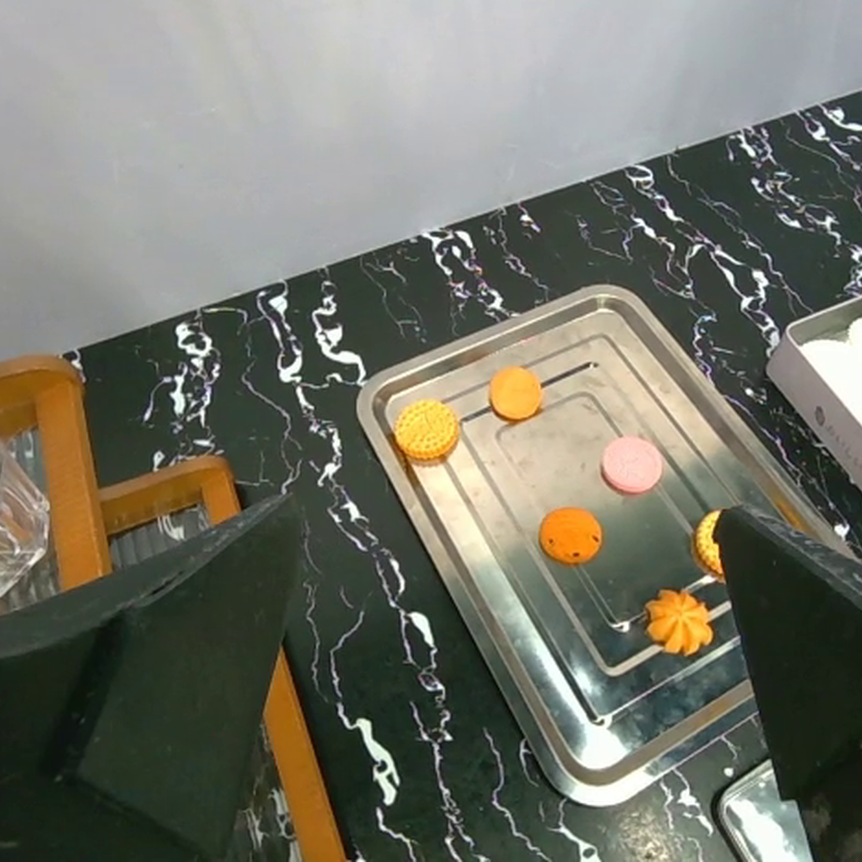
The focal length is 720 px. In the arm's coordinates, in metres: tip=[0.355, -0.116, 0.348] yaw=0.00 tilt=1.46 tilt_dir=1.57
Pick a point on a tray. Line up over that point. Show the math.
Tray: pixel (484, 587)
Where the gripper would land: (502, 773)
Error right in the image ≈ -0.016 m
Error up in the image ≈ 0.117 m
Image right, in the arm's axes = (cos(yaw), sin(yaw)) = (cos(0.00), sin(0.00)) = (1.000, 0.000)
Image up, in the arm's axes = (-sin(yaw), cos(yaw)) = (0.000, 1.000)
Move = error right * image right + error up * image up = -0.016 * (1.000, 0.000) + 0.117 * (0.000, 1.000) = (-0.016, 0.117) m
New position = tip + move = (0.355, -0.116) + (-0.016, 0.117) = (0.339, 0.001) m
Distance to move = sqrt((-0.016)^2 + 0.117^2) = 0.118 m
Lined up before the move (within 0.02 m)? 0.118 >= 0.02, so no
